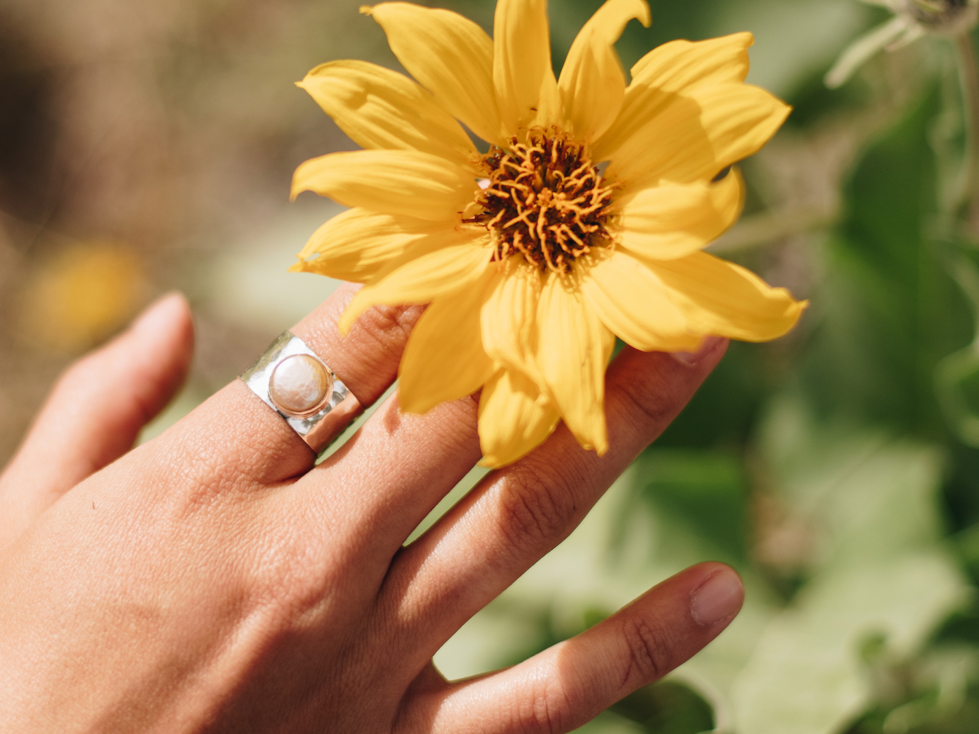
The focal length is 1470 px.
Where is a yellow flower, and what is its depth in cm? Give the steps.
Location: (539, 206)
Edge pixels: (301, 165), (800, 302)
Apparent span = sqrt((800 - 301)**2 + (302 - 165)**2) = 517 px
Physical span ~ 8.4 cm
Distance = focal length * physical span / apparent span = 1470 * 8.4 / 517 = 23.9 cm
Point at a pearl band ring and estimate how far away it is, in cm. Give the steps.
Location: (303, 390)
Edge pixels: (264, 351), (340, 431)
Apparent span = sqrt((340 - 264)**2 + (431 - 351)**2) = 110 px
Physical span ~ 1.9 cm
Distance = focal length * physical span / apparent span = 1470 * 1.9 / 110 = 25.4 cm
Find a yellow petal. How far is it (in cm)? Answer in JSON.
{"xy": [522, 42], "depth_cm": 23.8}
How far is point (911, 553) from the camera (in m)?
0.331
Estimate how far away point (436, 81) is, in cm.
24.3
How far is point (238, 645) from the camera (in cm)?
25.3
